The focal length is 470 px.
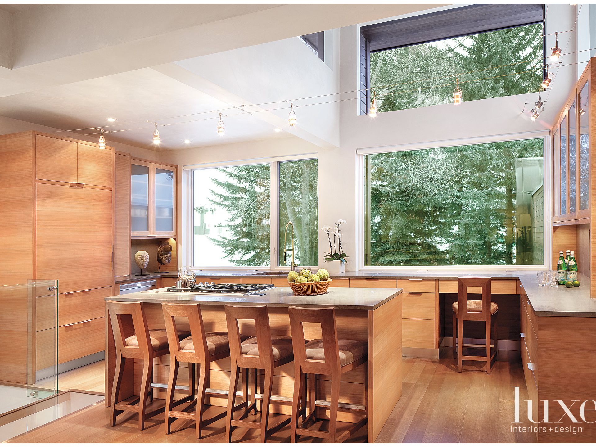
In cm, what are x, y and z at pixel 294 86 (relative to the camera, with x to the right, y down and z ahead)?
(-3, -131, 451)

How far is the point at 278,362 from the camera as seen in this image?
9.69 ft

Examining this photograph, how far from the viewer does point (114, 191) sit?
17.9 ft

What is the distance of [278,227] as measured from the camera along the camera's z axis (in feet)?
21.2

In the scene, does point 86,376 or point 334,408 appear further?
point 86,376

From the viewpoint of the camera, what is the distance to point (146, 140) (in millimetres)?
6142

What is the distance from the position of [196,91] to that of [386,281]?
2.75m

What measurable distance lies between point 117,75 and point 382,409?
123 inches

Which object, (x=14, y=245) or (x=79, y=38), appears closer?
(x=79, y=38)

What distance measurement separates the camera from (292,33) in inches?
94.8

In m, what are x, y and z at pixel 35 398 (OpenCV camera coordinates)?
(-1.92, 1.28, 3.47)

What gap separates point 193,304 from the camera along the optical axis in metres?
3.00

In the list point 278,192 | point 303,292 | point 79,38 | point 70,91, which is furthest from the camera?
point 278,192

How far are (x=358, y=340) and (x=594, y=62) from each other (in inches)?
89.6

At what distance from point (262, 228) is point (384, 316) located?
11.7ft

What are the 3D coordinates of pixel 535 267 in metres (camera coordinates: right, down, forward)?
(2.57, 0.48, 5.09)

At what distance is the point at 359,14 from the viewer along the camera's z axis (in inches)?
85.9

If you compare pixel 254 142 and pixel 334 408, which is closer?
pixel 334 408

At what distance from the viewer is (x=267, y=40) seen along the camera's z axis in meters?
2.50

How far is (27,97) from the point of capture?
4.21 meters

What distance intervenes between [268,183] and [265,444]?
4151 millimetres

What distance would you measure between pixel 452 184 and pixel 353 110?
151 cm

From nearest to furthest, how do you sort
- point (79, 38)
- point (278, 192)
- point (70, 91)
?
point (79, 38)
point (70, 91)
point (278, 192)
